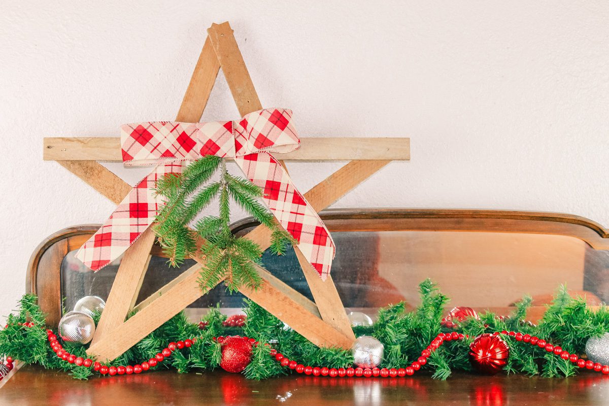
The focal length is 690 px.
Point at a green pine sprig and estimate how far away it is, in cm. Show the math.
Pixel: (214, 228)
Edges: (173, 173), (261, 283)
Span in the image = √((261 − 173)² + (283 − 173)²) = 141 px
Physical span ≈ 22.5 cm
Depth = focal length × physical span ÷ span in the image = 690 × 22.5 ÷ 141 = 110.1 cm
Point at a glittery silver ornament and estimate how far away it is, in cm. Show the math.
Pixel: (76, 327)
Edges: (59, 324), (94, 330)
Span in the image = √((94 − 59)² + (330 − 324)²) = 36 px
Physical span ≈ 6.0 cm
Depth = focal length × physical span ÷ span in the image = 690 × 6.0 ÷ 36 = 115.0 cm
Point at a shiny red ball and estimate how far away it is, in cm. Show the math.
Pixel: (489, 353)
Edges: (474, 339), (502, 367)
Span in the image = √((502 − 474)² + (367 − 339)²) = 40 px
Physical span ≈ 6.3 cm
Depth = focal length × physical span ÷ span in the image = 690 × 6.3 ÷ 40 = 108.7 cm
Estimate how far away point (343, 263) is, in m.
1.262
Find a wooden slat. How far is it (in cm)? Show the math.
Pixel: (301, 155)
Edges: (45, 148), (408, 148)
Span in the image = 408 − 45 = 363 px
Physical span ≈ 60.8 cm
Depth = focal length × physical span ÷ span in the image = 690 × 60.8 ÷ 363 = 115.6 cm
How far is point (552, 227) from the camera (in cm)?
128.1
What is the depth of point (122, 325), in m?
1.134
